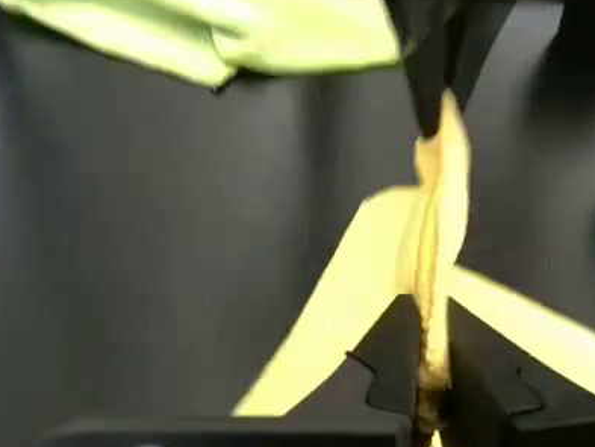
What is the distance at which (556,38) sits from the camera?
1.571 feet

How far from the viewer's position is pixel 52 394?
19.4 cm

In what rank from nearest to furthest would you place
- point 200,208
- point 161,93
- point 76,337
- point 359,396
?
point 359,396 < point 76,337 < point 200,208 < point 161,93

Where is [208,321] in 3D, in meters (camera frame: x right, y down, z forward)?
(-0.037, 0.042, 0.219)

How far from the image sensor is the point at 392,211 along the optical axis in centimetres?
26.6

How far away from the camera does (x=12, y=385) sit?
0.645 ft

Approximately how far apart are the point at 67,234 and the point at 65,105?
11.1cm

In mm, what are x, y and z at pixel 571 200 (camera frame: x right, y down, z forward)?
(176, -15, 294)

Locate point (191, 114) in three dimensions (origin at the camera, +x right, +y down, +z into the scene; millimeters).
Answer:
(-66, -69, 328)

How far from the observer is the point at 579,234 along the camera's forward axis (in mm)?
272

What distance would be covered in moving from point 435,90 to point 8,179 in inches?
8.65

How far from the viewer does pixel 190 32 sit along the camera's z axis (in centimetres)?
38.5

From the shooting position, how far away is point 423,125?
0.624 ft

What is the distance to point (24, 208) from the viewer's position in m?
0.26

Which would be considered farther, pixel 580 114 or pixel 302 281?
pixel 580 114

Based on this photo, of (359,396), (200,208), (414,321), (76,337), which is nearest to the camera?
(359,396)

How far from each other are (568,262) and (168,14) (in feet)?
1.11

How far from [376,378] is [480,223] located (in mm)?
229

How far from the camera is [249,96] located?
349 millimetres

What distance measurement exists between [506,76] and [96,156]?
0.33 metres

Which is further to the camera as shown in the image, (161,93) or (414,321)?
(161,93)

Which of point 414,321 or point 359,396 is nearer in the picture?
point 359,396

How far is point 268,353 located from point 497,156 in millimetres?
211
